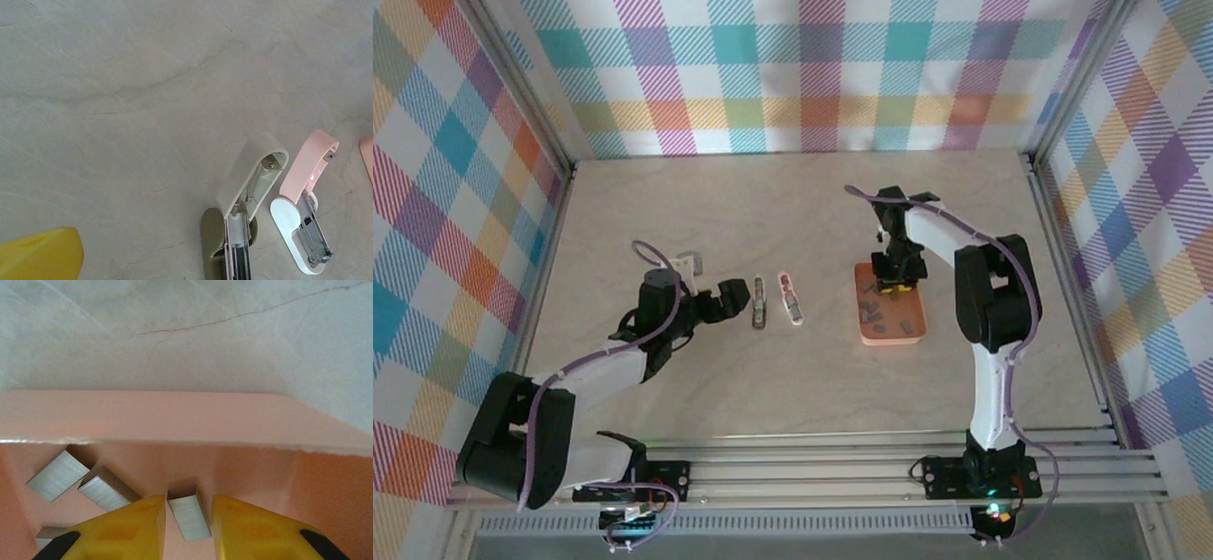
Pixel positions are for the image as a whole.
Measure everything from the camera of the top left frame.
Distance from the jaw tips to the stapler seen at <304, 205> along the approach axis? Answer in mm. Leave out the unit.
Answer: 109
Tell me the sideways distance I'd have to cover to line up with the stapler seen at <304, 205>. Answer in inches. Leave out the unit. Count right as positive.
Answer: 2.3
